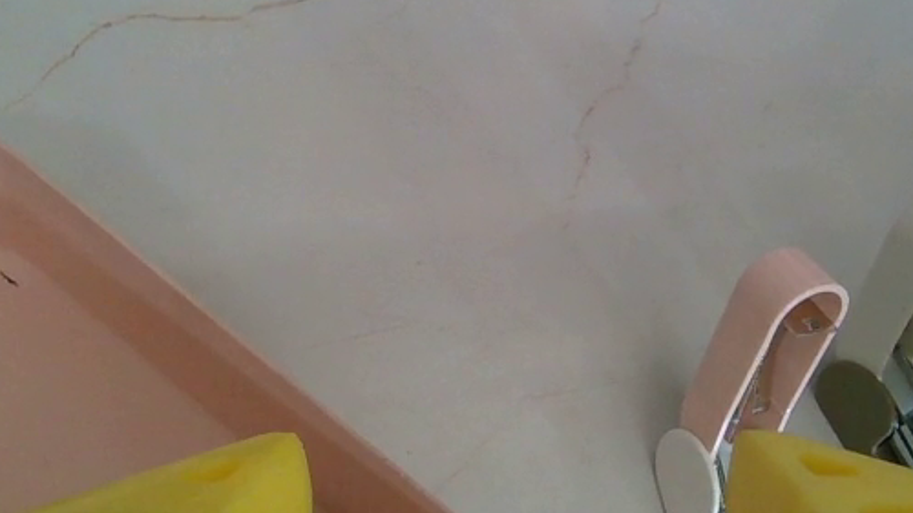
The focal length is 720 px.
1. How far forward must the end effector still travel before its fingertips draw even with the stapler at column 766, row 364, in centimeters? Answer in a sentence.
Along the gripper's pointing direction, the stapler at column 766, row 364 lies ahead of the fingertips by 7.7 centimeters.
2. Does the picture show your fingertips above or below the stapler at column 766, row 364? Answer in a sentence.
The fingertips appear below the stapler at column 766, row 364 in the picture.
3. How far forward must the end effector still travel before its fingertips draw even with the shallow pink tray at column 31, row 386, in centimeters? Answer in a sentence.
Along the gripper's pointing direction, the shallow pink tray at column 31, row 386 lies ahead of the fingertips by 5.7 centimeters.
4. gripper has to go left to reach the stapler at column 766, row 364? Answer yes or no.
No.
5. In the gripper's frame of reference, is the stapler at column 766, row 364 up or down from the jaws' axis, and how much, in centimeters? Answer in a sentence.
In the tool frame, the vertical correction needed to align with the stapler at column 766, row 364 is 4.4 centimeters down.
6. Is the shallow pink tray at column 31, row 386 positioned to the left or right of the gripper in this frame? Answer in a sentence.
In this image, the shallow pink tray at column 31, row 386 sits on the gripper's left.
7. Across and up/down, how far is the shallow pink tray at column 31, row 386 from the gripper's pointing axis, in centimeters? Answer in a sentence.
In the end effector's frame, pointing the fingers straight at the shallow pink tray at column 31, row 386 calls for a shift of 10.9 centimeters to the left and 3.5 centimeters down.
